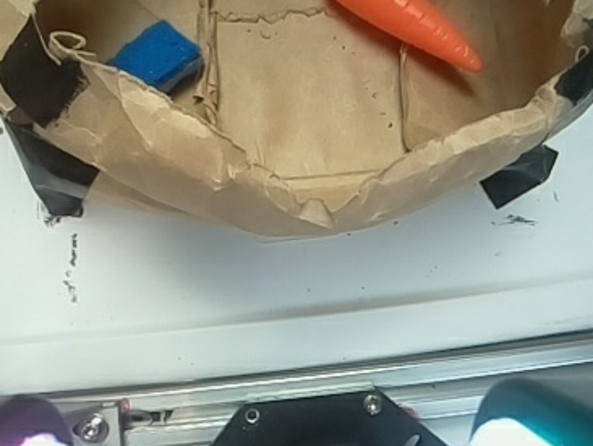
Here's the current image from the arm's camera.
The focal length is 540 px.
Report the point-to-point distance between the carrot located at column 399, row 2 and point column 183, row 49.
Approx. 110 mm.
Any idea how far point column 378, row 65 is from point column 354, row 104?
Approx. 25 mm.
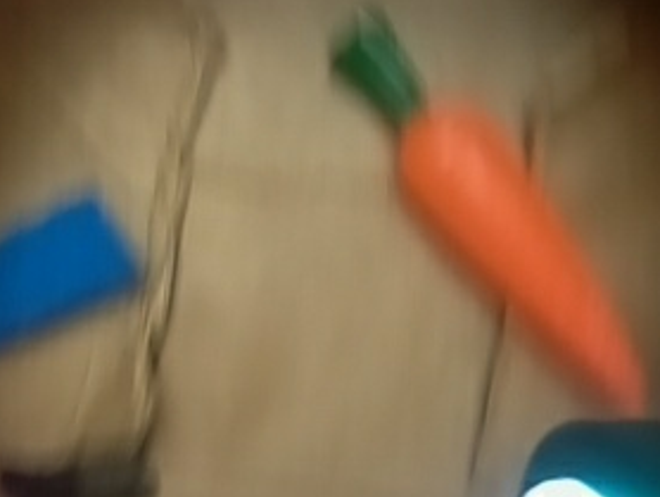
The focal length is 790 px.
Report the point-to-point distance between the orange carrot located at column 506, row 238 and point column 162, row 479.
Approx. 123 mm.
Any idea how far point column 34, row 431 is from point column 639, row 324?
Approx. 182 mm.
